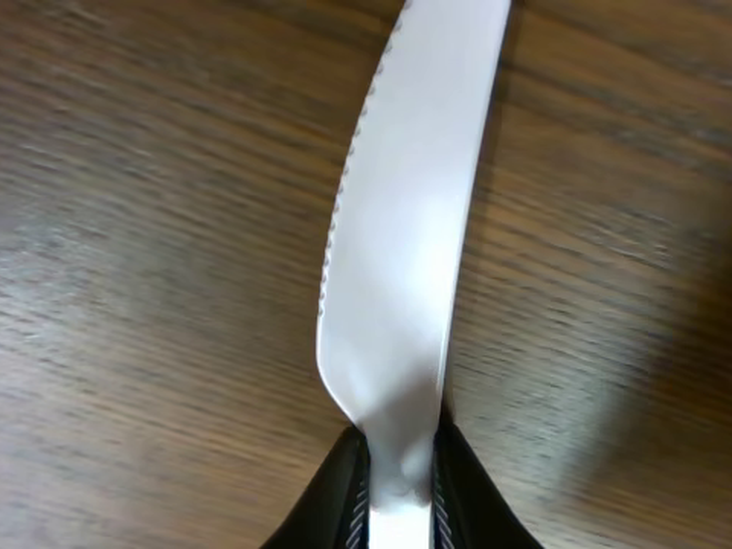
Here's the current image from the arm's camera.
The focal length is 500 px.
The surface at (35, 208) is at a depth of 0.086 metres.
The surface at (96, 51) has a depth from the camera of 0.075 metres.
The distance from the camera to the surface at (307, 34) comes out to 0.071 metres.
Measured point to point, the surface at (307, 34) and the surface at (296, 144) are 0.016 metres apart.
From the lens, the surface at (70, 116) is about 0.079 metres away.
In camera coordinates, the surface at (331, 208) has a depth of 0.080 metres.
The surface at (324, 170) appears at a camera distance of 0.078 metres.
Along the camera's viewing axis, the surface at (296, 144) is 0.077 metres out.
